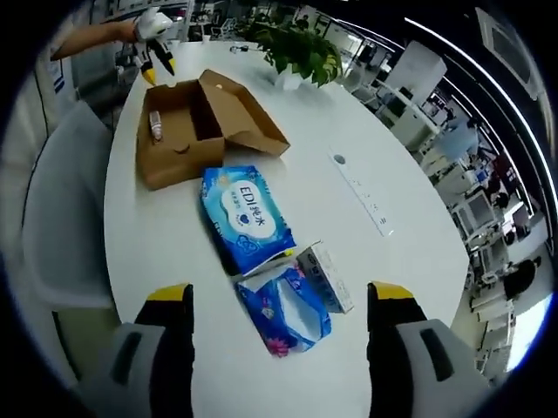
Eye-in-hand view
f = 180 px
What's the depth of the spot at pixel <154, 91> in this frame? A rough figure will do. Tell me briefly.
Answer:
Estimated at 33 cm.
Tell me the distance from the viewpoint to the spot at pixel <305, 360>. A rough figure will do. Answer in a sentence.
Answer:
The spot at pixel <305, 360> sits about 22 cm away.
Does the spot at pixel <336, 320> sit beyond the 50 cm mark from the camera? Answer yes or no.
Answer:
No.
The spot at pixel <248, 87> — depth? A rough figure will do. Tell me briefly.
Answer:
Depth: 60 cm.
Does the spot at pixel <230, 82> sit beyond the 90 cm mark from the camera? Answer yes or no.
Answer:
No.
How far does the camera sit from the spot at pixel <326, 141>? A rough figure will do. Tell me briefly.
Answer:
53 cm, roughly.
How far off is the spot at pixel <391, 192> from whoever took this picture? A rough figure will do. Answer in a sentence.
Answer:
I'd say 51 cm.
